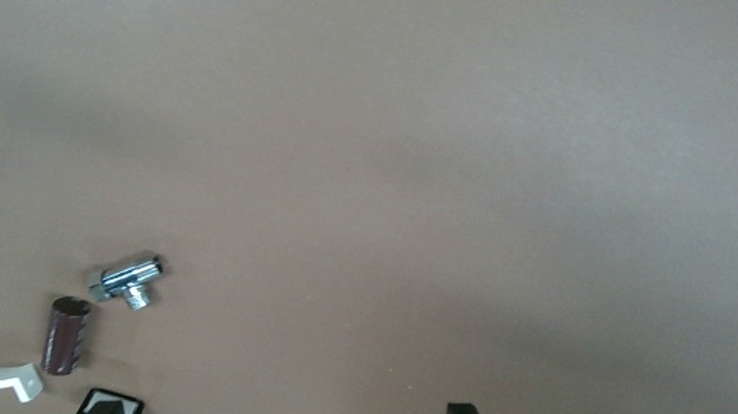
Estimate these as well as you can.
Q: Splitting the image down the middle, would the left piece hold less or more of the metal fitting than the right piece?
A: more
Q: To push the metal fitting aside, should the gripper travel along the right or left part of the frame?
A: left
